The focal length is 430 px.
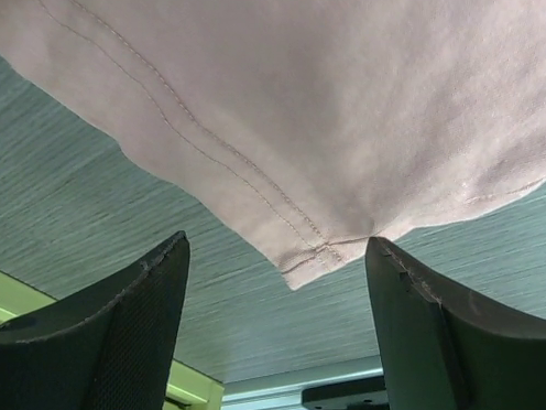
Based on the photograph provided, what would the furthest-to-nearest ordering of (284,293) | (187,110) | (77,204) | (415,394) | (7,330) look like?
(284,293) → (77,204) → (187,110) → (415,394) → (7,330)

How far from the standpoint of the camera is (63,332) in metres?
0.070

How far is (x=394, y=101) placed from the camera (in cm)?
12.0

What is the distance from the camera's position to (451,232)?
6.45 inches

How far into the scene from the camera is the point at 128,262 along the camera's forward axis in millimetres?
200

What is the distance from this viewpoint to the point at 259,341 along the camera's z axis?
0.847 feet

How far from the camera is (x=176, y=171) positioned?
0.490 feet

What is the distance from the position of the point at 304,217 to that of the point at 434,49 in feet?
0.251

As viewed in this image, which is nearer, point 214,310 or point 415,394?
point 415,394

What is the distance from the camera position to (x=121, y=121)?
0.134 metres

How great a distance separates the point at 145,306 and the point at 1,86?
81 millimetres

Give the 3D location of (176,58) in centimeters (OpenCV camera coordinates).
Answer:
(-2.6, -3.9, 11.6)

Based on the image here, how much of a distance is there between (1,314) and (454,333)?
21.6cm

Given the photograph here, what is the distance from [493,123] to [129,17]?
0.104 meters

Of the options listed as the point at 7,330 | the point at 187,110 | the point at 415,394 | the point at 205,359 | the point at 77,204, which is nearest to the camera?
the point at 7,330

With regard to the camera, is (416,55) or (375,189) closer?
(416,55)

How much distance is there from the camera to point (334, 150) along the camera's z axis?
0.137m

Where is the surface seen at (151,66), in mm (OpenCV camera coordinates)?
(-33, -38, 118)

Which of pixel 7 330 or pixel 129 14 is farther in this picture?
pixel 129 14

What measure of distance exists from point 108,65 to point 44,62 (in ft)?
0.059

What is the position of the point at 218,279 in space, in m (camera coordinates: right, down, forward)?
(-0.025, 0.035, 0.205)

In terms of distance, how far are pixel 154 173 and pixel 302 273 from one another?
0.072 meters

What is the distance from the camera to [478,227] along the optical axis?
16.1 centimetres
